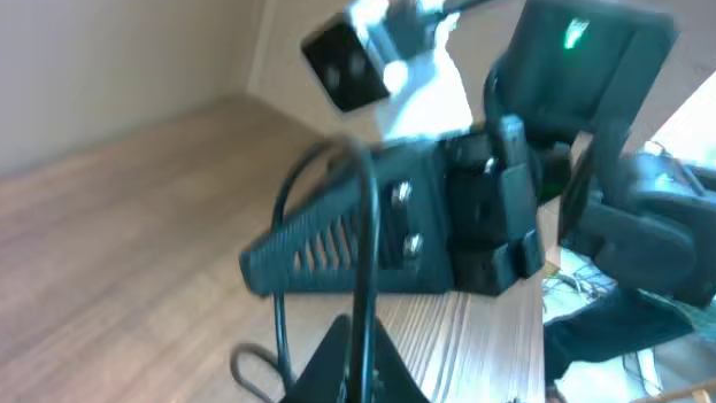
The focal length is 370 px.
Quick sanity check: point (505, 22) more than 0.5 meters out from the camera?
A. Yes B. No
A
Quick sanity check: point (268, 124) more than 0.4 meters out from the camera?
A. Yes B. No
A
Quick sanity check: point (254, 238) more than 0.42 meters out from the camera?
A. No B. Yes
B
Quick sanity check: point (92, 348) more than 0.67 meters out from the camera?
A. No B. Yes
A
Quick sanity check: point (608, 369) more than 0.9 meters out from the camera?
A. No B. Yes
B
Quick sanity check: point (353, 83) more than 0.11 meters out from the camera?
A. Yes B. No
A
